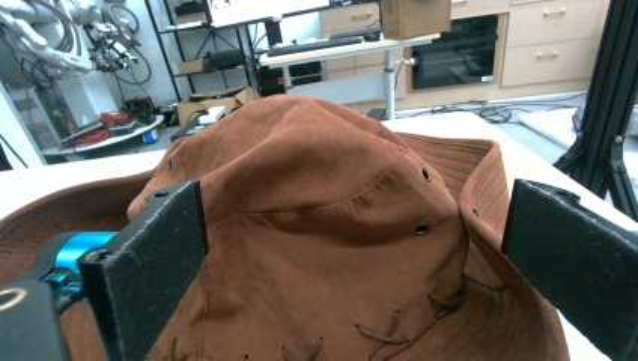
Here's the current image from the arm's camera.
<question>Not the pixel distance, the real one: how far is pixel (402, 185) from pixel (23, 212), in centimeters?</question>
<answer>20.9 centimetres</answer>
<question>At which pixel can you see the hat, and how far away, in centimeters?</question>
<answer>(324, 181), 15.7 centimetres</answer>
<question>Identify whichever of pixel (80, 211) and pixel (26, 30) lies farther from the camera.</question>
<answer>Pixel (26, 30)</answer>
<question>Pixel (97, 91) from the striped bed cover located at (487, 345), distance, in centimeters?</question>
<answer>Striped bed cover not found</answer>
